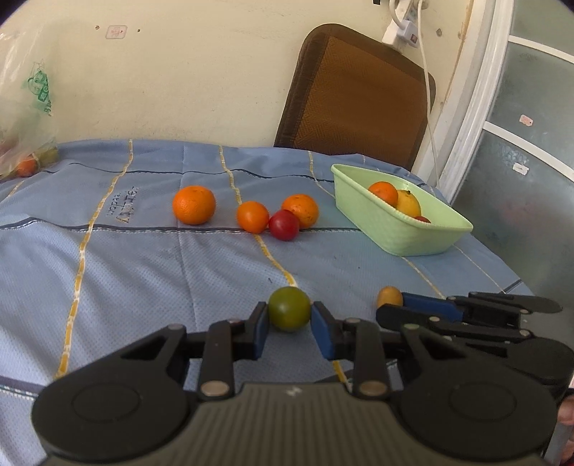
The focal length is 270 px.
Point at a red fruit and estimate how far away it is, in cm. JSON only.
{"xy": [283, 224], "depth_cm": 24.0}
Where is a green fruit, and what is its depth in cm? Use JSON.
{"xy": [290, 304], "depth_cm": 14.6}
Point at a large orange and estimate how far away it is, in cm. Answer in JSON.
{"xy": [194, 203], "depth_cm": 21.9}
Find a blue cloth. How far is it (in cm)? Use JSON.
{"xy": [154, 271], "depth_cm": 17.0}
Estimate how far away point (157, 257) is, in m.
0.183
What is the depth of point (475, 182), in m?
0.535
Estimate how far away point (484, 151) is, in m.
0.498
